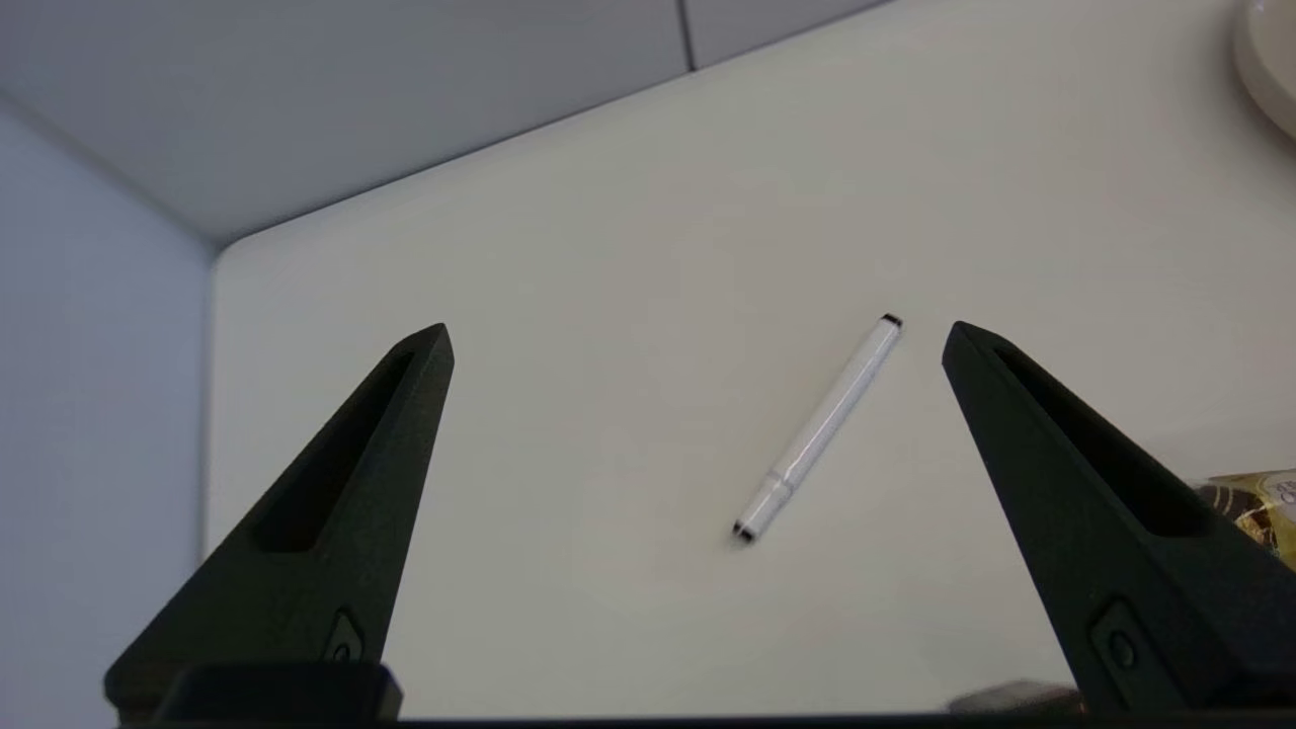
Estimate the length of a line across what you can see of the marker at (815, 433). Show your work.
Actual size ~ 15.8 cm
Edge pixels: (740, 538), (899, 319)
Size in the image = sqrt((899 - 740)**2 + (538 - 319)**2) = 271 px
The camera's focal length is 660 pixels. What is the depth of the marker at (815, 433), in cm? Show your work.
Distance from the camera = focal length * actual size / size in the image = 660 * 15.8 / 271 = 38.5 cm
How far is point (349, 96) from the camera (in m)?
0.448
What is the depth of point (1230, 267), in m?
0.363
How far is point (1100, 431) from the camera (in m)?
0.089
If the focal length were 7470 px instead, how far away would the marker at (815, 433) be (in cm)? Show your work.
Distance from the camera = focal length * actual size / size in the image = 7470 * 15.8 / 271 = 435.5 cm
